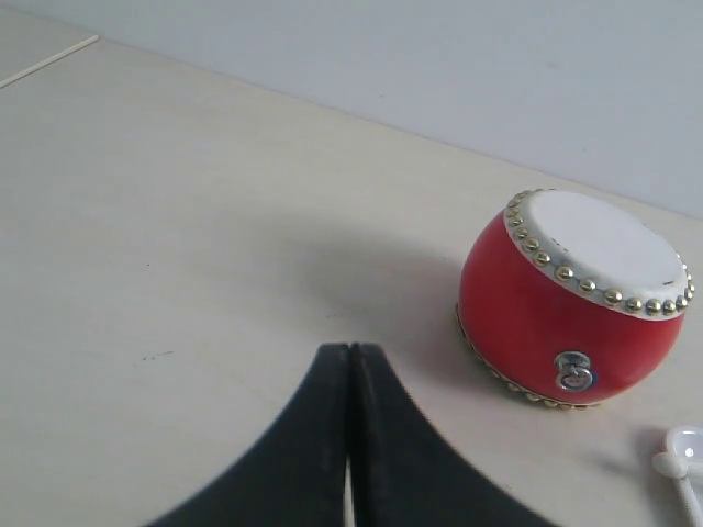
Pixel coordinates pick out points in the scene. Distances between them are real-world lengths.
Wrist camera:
**What is the Euclidean distance between point column 145, row 439 and point column 497, row 309?**
~210 millimetres

**Tell me how far it is between point column 636, row 262 and point column 534, row 217.**
~63 millimetres

**What is the depth value of point column 145, row 439?**
~269 millimetres

**I'd like the distance from the camera to point column 534, row 217.**
~334 millimetres

**what's the real distance point column 408, row 434 to point column 478, row 102**
~580 millimetres

**From where the camera sits, does point column 478, row 102 lie nearer than point column 636, row 262?**
no

**How far into the scene is point column 416, row 137, counting from the camera?**
~641 millimetres

**Compare point column 497, row 309 with point column 408, row 434: which one is closer to the camera?**
point column 408, row 434

